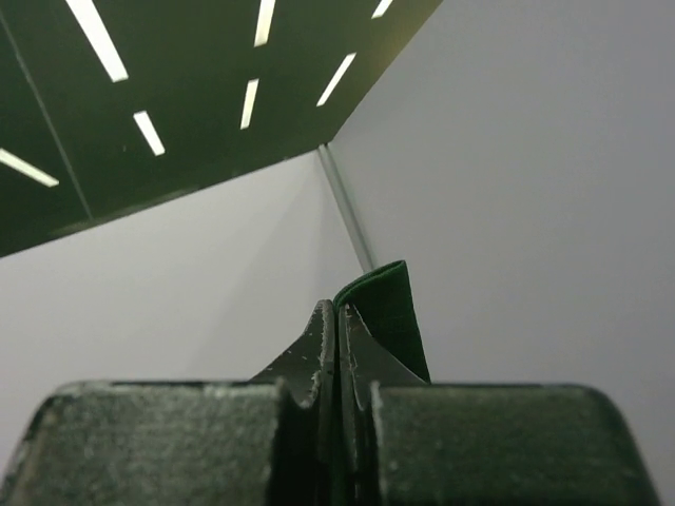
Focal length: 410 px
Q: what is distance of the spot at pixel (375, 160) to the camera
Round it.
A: The camera's distance to the spot at pixel (375, 160) comes out to 73 cm.
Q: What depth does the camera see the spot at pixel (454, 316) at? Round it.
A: The range from the camera to the spot at pixel (454, 316) is 67 cm.
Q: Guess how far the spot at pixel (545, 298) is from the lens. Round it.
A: Seen from the camera, the spot at pixel (545, 298) lies at a depth of 49 cm.
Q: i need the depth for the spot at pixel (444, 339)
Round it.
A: The picture puts the spot at pixel (444, 339) at a depth of 72 cm.
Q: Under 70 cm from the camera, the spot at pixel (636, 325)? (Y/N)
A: Y
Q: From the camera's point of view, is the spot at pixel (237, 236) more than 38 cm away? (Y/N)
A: Y
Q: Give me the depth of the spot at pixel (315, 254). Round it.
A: The depth of the spot at pixel (315, 254) is 84 cm.
